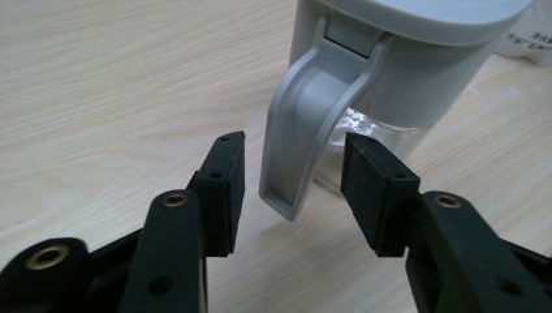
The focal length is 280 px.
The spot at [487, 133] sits 0.199 meters from the camera.
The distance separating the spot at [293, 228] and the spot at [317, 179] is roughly 0.034 meters.
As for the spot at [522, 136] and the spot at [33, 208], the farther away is the spot at [522, 136].
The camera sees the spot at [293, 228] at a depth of 0.153 meters.
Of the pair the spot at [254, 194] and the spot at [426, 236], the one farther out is the spot at [254, 194].
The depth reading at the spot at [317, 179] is 0.170 meters.
